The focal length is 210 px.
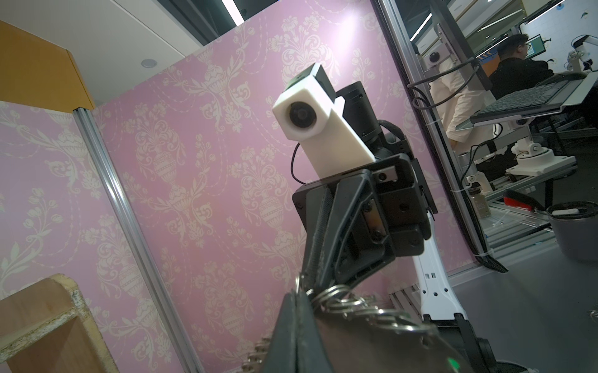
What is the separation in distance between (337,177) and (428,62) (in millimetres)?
601

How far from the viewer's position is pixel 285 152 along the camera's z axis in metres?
0.673

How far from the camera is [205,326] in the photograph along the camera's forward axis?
2.445ft

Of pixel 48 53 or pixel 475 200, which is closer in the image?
pixel 475 200

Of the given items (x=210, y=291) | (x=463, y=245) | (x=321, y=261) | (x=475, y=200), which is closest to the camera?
(x=321, y=261)

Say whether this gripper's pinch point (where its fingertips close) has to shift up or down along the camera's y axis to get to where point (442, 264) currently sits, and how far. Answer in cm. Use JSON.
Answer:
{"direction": "down", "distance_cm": 9.0}

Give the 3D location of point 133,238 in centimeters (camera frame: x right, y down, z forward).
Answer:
(-55.2, 17.5, 70.9)

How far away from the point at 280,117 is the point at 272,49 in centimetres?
60.2

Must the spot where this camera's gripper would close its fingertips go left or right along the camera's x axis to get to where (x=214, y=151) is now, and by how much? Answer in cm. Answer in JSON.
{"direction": "left", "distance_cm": 26.9}

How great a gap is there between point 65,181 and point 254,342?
749mm

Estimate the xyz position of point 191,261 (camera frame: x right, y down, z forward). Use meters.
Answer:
(-0.367, 0.258, 0.733)

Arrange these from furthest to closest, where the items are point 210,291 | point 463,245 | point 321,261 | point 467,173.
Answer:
point 210,291, point 463,245, point 467,173, point 321,261

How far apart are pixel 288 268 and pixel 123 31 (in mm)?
2251

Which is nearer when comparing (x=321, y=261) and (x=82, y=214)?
(x=321, y=261)

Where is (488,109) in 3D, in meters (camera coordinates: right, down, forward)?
(0.478, -0.172, 0.521)

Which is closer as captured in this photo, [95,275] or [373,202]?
[373,202]

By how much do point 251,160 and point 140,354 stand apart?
0.634 m

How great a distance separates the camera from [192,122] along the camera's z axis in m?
0.693

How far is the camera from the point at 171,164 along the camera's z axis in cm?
71.1

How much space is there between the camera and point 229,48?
662 mm

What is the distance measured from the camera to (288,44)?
642 millimetres

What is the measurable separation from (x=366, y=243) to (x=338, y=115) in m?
0.090

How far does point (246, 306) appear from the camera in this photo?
2.386 feet

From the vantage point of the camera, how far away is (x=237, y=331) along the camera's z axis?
73.5cm

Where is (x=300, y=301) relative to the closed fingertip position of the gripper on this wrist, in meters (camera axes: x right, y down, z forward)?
(0.002, -0.006, -0.009)

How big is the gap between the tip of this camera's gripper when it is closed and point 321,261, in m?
0.029

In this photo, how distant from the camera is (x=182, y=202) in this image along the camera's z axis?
719mm
